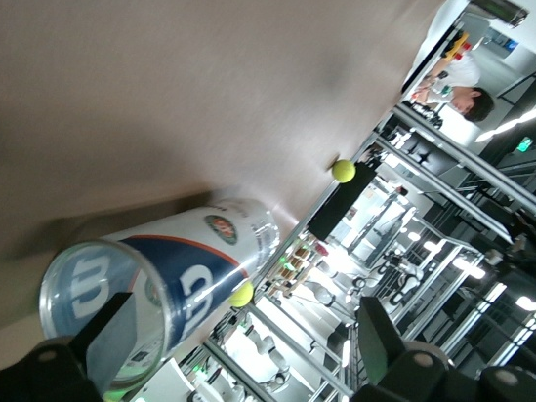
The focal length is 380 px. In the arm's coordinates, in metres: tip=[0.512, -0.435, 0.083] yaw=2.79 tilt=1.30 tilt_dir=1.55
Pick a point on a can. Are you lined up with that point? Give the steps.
Can: at (166, 272)
Where the gripper would land if lowered straight down: (100, 185)
Offset right in the image ≈ -0.011 m (measured in the arm's xy plane; from this camera angle, the point appears right of the landing spot)
Offset up in the image ≈ -0.018 m
Image right, in the arm's axes = (cos(yaw), sin(yaw)) = (cos(2.79), sin(2.79)) = (-0.939, 0.344)
Image up, in the arm's axes = (-sin(yaw), cos(yaw)) = (-0.344, -0.939)
Move = offset right × image right + offset up × image up = -0.011 × (-0.939, 0.344) + (-0.018) × (-0.344, -0.939) = (0.017, 0.013) m
Goal = tip + move = (0.512, -0.435) + (0.017, 0.013) = (0.529, -0.422) m
Length of the move = √(0.017² + 0.013²) = 0.021 m
Lined up (within 0.02 m)? 0.021 ≥ 0.02, so no
